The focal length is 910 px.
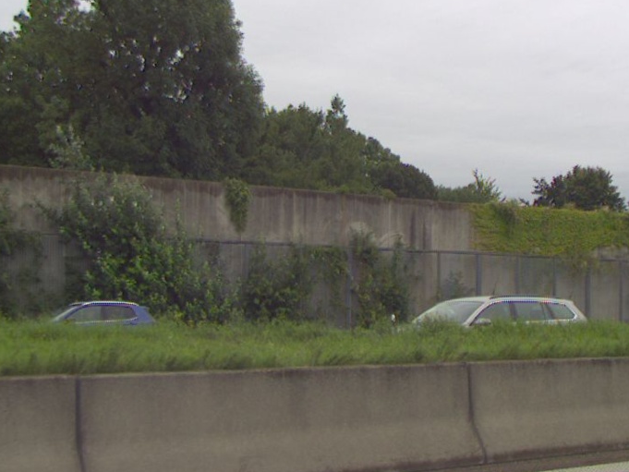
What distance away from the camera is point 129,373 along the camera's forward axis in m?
6.25

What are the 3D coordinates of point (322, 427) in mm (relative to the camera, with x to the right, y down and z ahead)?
(61, 1428, 7020)

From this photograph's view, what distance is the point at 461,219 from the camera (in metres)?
43.5

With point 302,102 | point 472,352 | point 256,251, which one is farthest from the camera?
point 302,102

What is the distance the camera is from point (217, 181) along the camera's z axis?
36.4m

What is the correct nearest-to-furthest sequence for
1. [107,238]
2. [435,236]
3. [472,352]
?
[472,352], [107,238], [435,236]

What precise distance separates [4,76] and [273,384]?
148 feet

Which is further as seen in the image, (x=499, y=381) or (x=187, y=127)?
(x=187, y=127)

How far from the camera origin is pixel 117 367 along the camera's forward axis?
6.30 metres

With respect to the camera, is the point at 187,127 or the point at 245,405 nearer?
the point at 245,405

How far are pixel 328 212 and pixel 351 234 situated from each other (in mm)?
1438

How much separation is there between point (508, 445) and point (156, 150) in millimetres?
31257

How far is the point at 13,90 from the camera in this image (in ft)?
139

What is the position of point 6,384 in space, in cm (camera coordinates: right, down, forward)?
(-200, 92, 574)

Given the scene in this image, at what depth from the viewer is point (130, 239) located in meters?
32.7

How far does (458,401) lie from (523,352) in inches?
38.3

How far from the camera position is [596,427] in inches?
339

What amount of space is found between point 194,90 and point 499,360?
3348 cm

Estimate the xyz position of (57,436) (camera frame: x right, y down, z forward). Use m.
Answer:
(-1.70, 1.27, 5.86)

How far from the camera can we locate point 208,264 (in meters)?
35.9

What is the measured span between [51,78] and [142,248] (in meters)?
16.0

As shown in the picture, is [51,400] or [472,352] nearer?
[51,400]

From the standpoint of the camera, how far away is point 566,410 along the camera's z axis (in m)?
8.58
